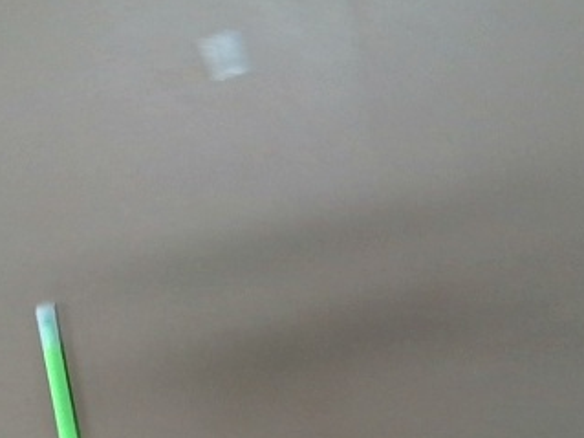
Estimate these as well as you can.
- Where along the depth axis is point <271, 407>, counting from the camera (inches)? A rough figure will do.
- ~22 in.
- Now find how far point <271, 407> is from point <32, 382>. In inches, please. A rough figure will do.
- ~8 in.
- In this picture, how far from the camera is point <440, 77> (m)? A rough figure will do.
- ~0.53 m.
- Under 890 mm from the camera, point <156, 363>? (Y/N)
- Y.
